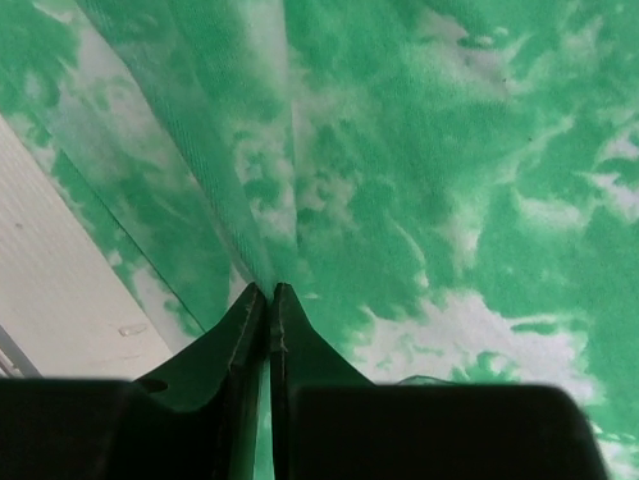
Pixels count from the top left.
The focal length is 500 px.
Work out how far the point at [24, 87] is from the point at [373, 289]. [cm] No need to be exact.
16
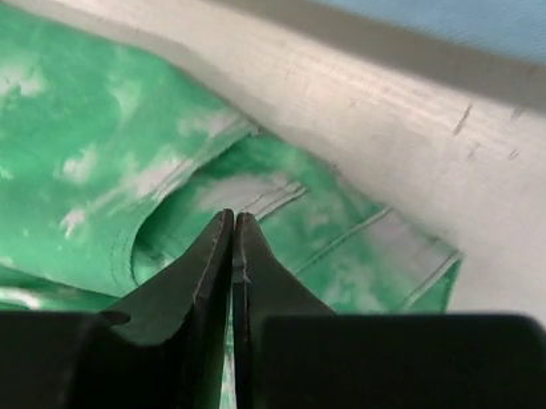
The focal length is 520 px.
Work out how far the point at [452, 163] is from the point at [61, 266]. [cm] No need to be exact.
19
